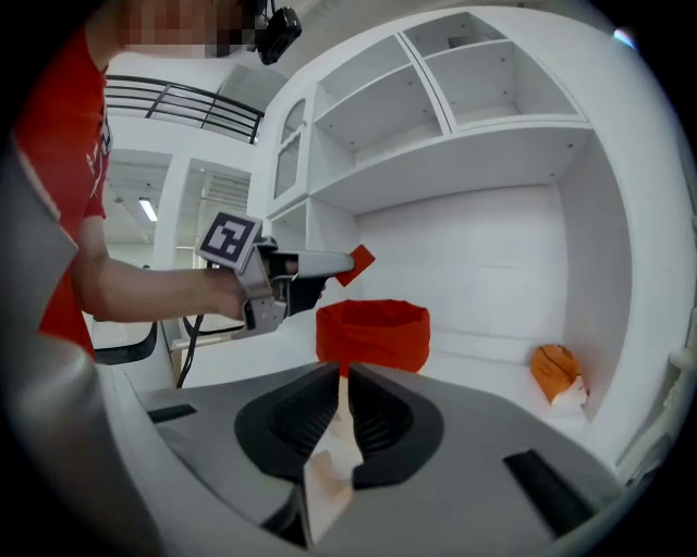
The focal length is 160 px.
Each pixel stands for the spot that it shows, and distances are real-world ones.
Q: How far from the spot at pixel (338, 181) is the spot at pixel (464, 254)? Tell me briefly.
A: Best guess: 38.4 centimetres.
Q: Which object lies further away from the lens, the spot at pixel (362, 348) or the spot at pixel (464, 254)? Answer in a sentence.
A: It's the spot at pixel (464, 254).
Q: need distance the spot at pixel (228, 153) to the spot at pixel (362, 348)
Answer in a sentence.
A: The distance is about 237.9 centimetres.
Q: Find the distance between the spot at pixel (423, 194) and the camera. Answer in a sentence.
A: The spot at pixel (423, 194) sits about 42.1 centimetres away.
